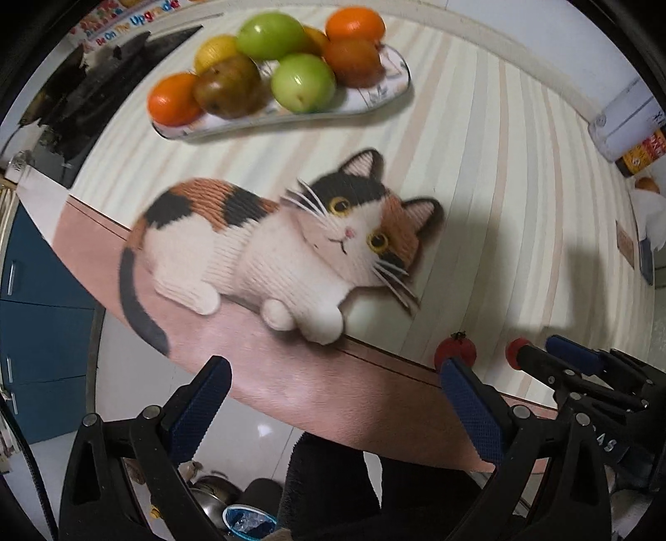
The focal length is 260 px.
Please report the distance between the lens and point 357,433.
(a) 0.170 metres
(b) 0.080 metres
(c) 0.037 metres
(a) 0.170 metres
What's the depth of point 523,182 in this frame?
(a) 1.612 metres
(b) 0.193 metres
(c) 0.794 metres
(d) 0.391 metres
(b) 0.193 metres
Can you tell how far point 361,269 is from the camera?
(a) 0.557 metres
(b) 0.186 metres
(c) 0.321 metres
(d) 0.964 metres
(b) 0.186 metres
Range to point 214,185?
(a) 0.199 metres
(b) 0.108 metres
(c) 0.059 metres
(a) 0.199 metres
